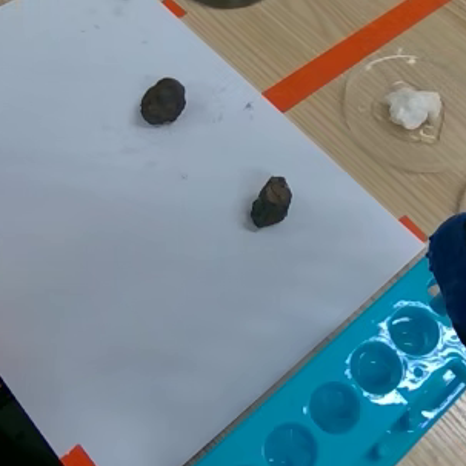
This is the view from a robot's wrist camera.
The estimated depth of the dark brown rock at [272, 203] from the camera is 12.5 inches.
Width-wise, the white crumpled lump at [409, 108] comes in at 1.2 inches.
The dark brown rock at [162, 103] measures 1.1 inches across.
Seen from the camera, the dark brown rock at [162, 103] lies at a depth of 13.6 inches.
